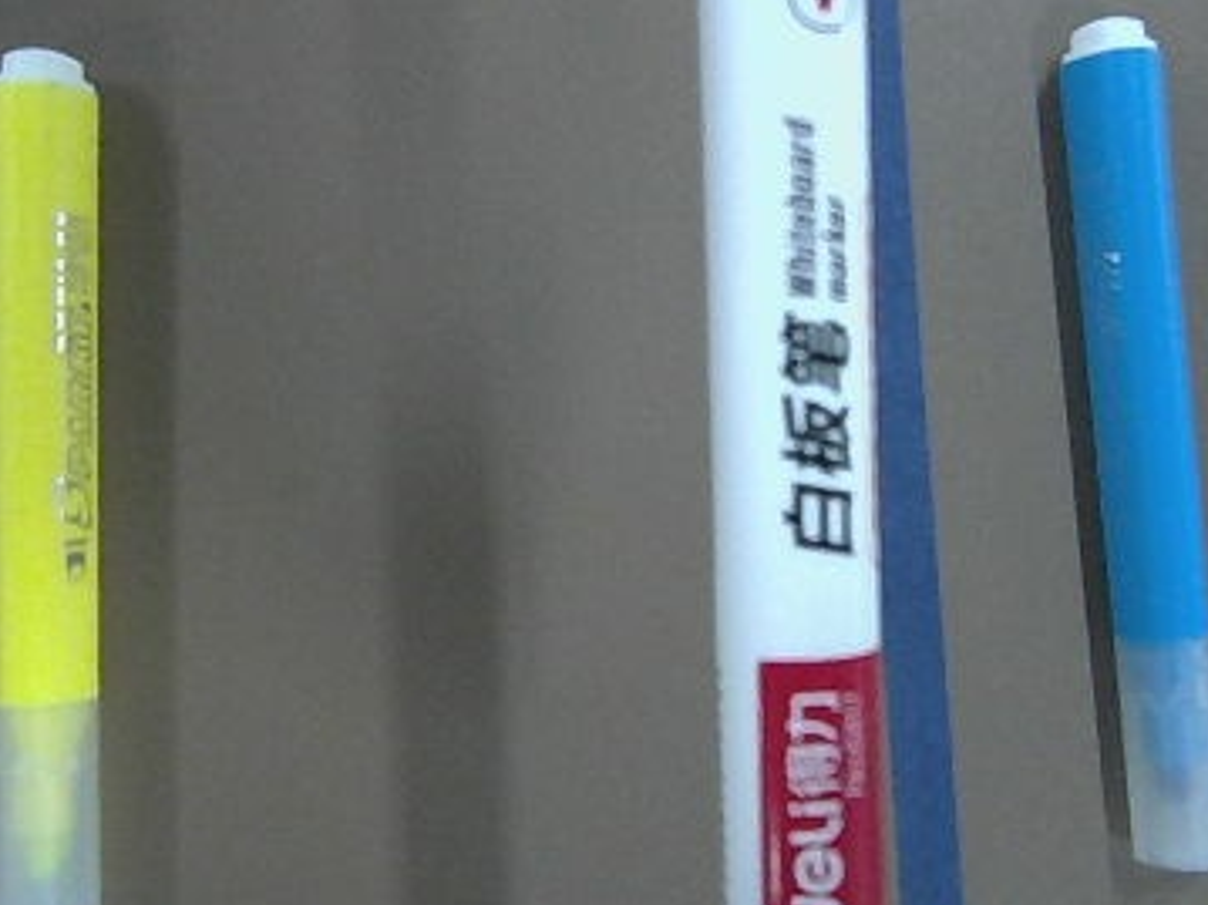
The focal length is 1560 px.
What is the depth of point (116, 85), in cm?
26.1
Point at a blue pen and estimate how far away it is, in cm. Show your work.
Location: (1112, 65)
Opposite edges: (1105, 22), (1186, 869)
Apparent size = sqrt((1186 - 1105)**2 + (869 - 22)**2) = 851 px
True size ~ 14.4 cm
Distance = focal length * true size / apparent size = 1560 * 14.4 / 851 = 26.4 cm
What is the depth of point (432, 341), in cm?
26.3
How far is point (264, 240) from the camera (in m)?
0.261
